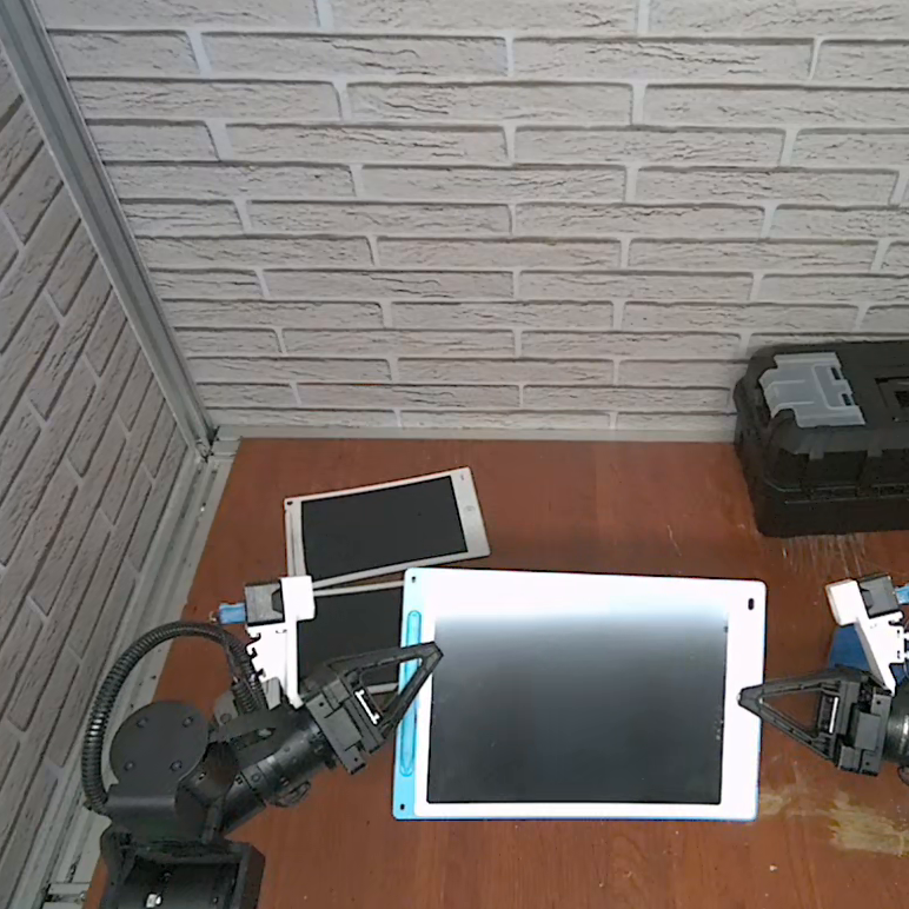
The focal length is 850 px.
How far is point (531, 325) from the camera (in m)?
1.13
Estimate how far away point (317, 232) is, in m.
1.02
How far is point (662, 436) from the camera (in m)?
1.25
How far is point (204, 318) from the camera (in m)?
1.12
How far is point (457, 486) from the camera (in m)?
1.17
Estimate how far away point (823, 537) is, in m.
1.12
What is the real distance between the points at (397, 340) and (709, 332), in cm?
42.1
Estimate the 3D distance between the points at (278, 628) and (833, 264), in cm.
81.3
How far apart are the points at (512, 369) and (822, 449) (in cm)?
43.6
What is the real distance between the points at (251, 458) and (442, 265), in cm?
39.7
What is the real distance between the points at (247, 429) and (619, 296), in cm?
58.7
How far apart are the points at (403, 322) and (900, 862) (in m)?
0.86
